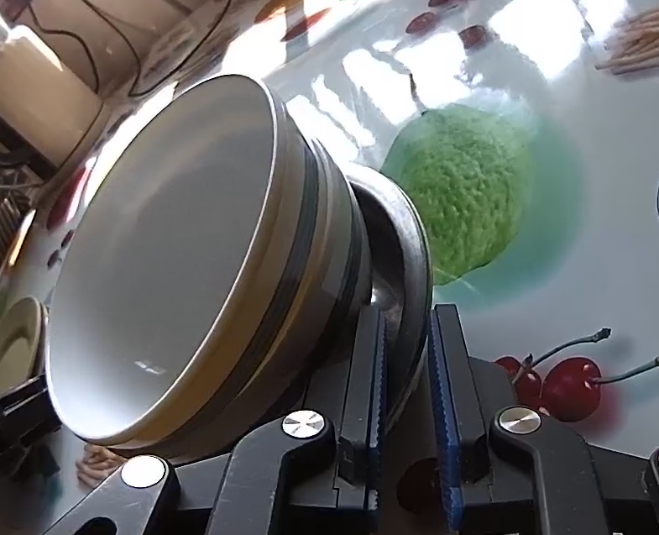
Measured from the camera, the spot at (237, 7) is 52 cm away.
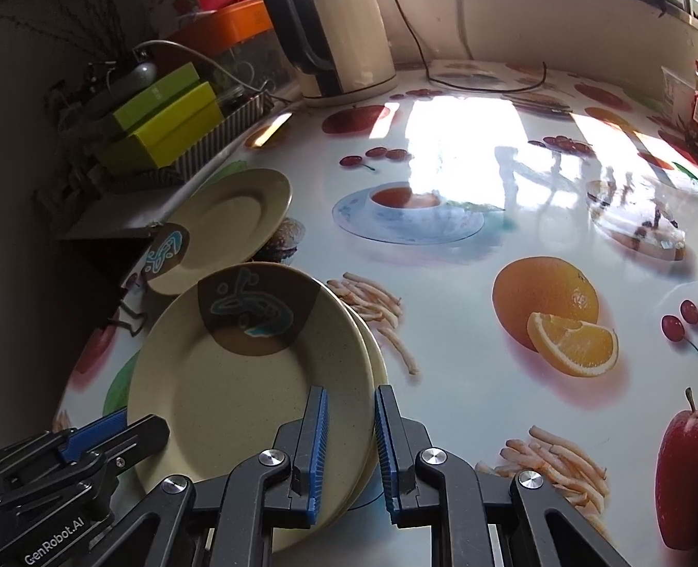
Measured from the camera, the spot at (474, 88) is 34 cm away.
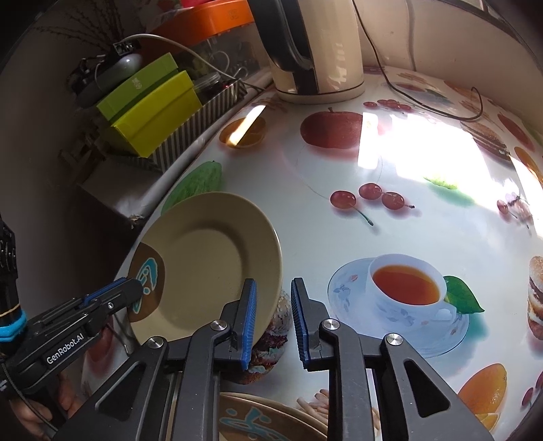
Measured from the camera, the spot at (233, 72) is 35 cm away.
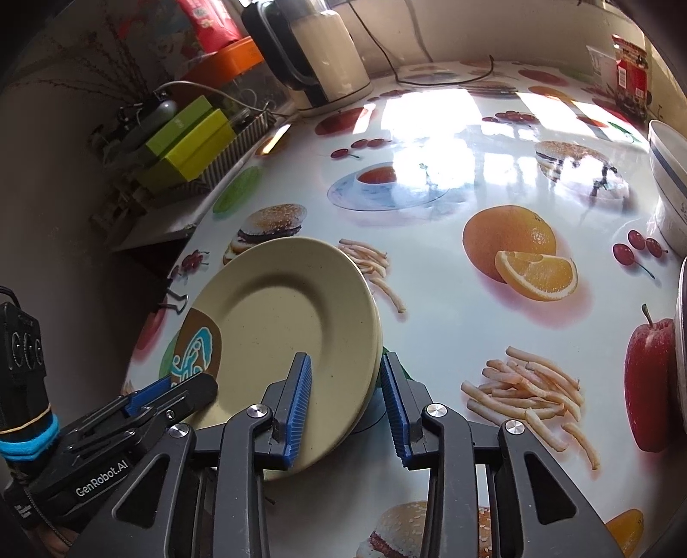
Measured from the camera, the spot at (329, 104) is 35 cm away.
